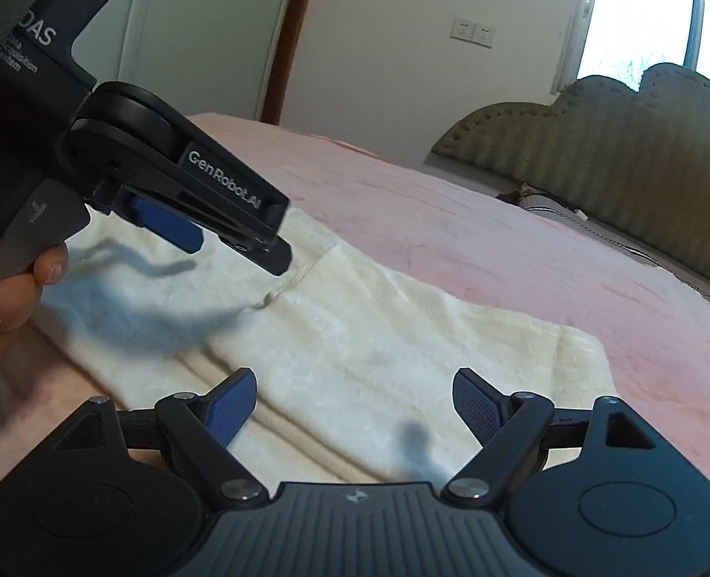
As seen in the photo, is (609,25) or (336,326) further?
(609,25)

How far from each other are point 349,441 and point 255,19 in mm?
1602

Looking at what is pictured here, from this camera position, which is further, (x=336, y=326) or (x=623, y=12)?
(x=623, y=12)

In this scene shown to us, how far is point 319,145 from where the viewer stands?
2.469ft

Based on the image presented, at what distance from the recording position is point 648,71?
38.41 inches

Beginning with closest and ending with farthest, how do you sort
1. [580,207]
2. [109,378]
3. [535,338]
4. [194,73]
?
[109,378], [535,338], [194,73], [580,207]

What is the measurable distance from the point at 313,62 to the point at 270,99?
0.254m

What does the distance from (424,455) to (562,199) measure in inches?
55.94

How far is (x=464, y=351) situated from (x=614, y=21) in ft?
5.404

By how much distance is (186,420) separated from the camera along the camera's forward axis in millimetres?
81

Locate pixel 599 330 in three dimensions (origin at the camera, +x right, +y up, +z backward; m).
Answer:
(0.260, -0.045, -0.354)

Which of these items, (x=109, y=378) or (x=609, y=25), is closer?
(x=109, y=378)

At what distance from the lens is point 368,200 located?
1.729 ft

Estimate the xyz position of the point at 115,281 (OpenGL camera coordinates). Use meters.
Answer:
(-0.153, 0.004, -0.214)

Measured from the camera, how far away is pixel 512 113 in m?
1.264

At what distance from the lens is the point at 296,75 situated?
5.034 feet

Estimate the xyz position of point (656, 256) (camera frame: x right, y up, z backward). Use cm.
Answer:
(118.8, 12.5, -118.9)

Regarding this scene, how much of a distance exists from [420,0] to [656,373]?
5.098 feet

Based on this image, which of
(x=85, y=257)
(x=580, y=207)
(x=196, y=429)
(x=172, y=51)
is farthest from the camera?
(x=580, y=207)

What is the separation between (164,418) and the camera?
0.262ft

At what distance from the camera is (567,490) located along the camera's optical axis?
0.170 feet

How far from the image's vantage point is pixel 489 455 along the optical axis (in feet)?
0.224

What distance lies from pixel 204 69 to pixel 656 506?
1489mm
